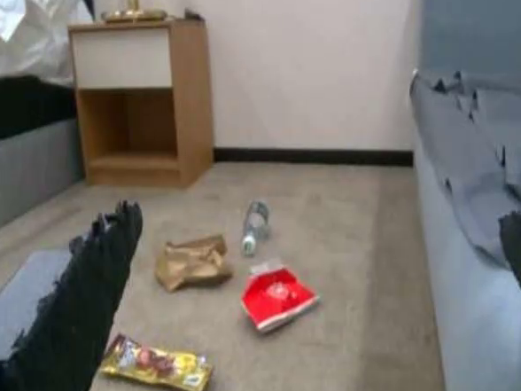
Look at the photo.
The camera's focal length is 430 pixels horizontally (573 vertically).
Query: How long is the gold-brown snack wrapper at (191, 262), measured along its longest visible side?
Result: about 16.2 centimetres
Query: What's the z-distance of the gold-brown snack wrapper at (191, 262) from the camera?
Result: about 97.5 centimetres
Query: So how far away from us is the red-and-white packet in this picture?
Result: about 85.3 centimetres
Query: Any idea how far the gold-brown snack wrapper at (191, 262) is from the red-and-white packet at (274, 298)?
Result: about 22.8 centimetres
